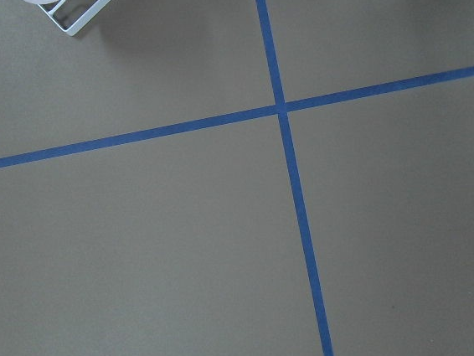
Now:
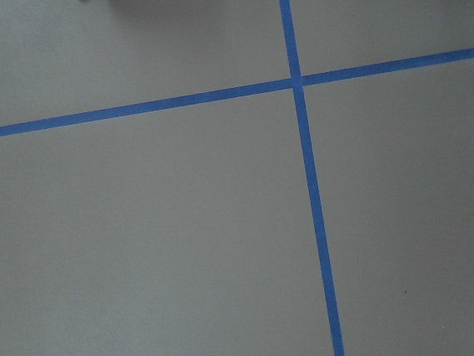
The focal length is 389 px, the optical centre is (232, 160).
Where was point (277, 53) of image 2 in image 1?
[262, 81]
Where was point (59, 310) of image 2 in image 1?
[59, 333]
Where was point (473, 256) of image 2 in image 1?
[457, 270]
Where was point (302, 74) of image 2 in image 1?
[286, 100]
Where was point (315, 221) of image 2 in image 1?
[303, 240]
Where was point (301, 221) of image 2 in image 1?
[289, 241]
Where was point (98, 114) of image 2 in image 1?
[94, 144]
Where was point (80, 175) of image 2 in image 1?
[78, 202]
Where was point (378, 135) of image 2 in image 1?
[361, 156]
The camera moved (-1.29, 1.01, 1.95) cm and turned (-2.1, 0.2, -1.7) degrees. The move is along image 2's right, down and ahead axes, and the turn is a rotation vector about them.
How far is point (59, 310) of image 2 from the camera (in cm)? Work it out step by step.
In image 1: (59, 333)
Lens distortion: small
With the camera's turn undone = (59, 333) rotated by (2.1, -0.2, 1.7) degrees = (55, 311)
Parallax in x = 55 − 59 = -4 px, too small to triangulate
Depth ≈ 41.0 cm
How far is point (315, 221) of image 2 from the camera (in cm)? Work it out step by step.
In image 1: (303, 240)
Lens distortion: small
With the camera's turn undone = (303, 240) rotated by (2.1, -0.2, 1.7) degrees = (299, 227)
Parallax in x = 299 − 315 = -16 px
Pixels from centre = 299 − 232 = 67 px
Depth = (focal length × move right − pixels from centre × move ahead) / parallax = (389 × (-1.29) − 67 × 1.95) / (-16) = (-501.81 − 130.65) / (-16) = -632.46 / (-16) = 39.5 cm
